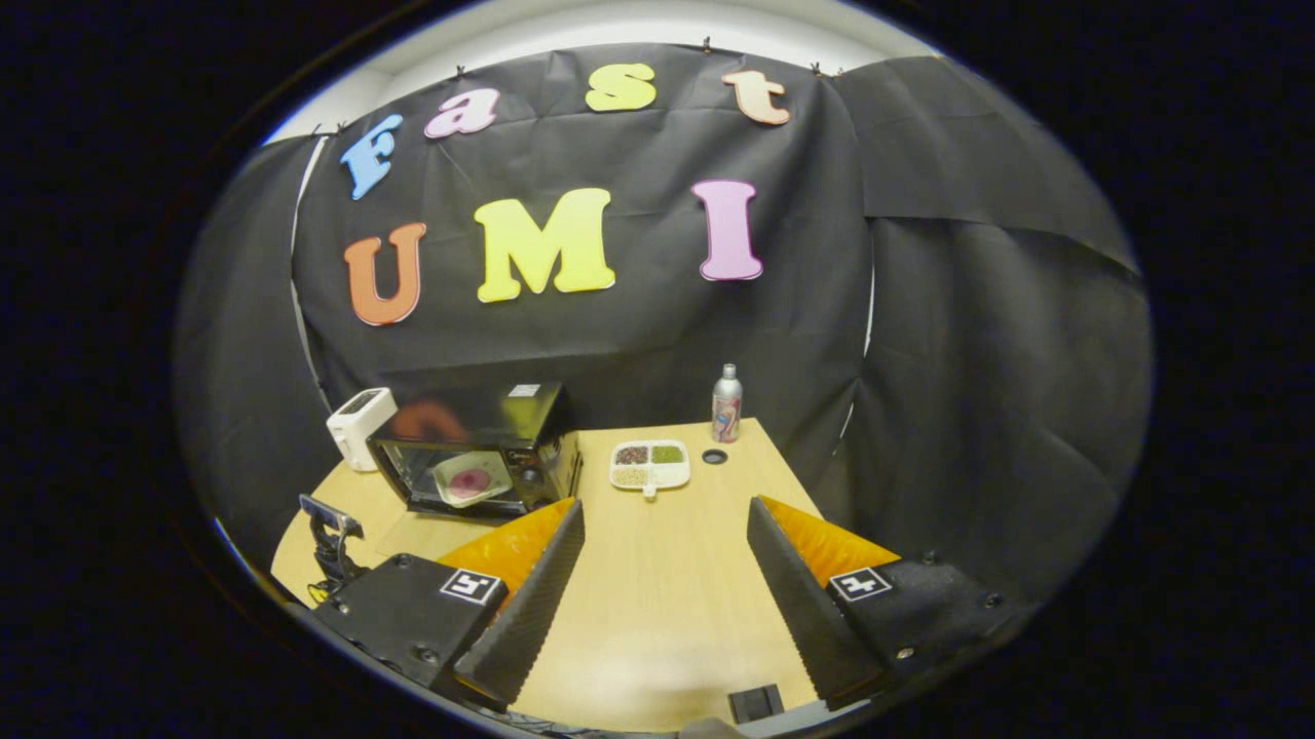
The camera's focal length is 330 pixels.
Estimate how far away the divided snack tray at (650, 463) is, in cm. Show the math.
Physical size ≈ 15.4 cm
Edge pixels: (610, 469), (689, 469)
Size in pixels = 689 - 610 = 79 px
Distance = focal length * physical size / size in pixels = 330 * 15.4 / 79 = 64.3 cm
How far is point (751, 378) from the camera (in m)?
0.87
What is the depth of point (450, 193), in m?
0.58
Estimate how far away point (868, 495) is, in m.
0.82
